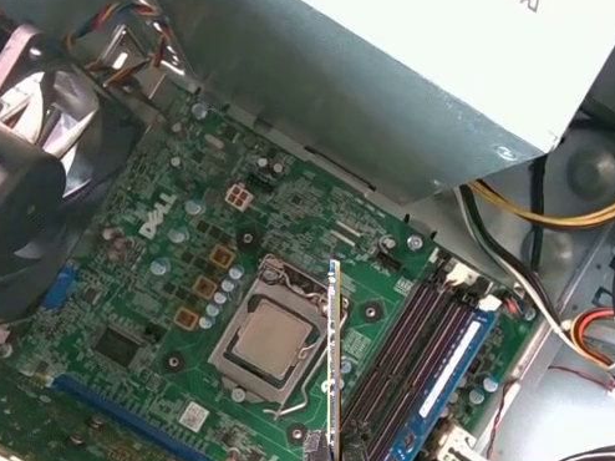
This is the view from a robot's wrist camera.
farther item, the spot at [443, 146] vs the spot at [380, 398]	the spot at [380, 398]
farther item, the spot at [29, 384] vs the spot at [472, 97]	the spot at [29, 384]
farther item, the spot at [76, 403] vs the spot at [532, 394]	the spot at [532, 394]
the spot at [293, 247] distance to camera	26 cm
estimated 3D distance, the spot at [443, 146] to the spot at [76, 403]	21 cm
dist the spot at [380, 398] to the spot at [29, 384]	17 cm
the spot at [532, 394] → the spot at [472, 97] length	22 cm
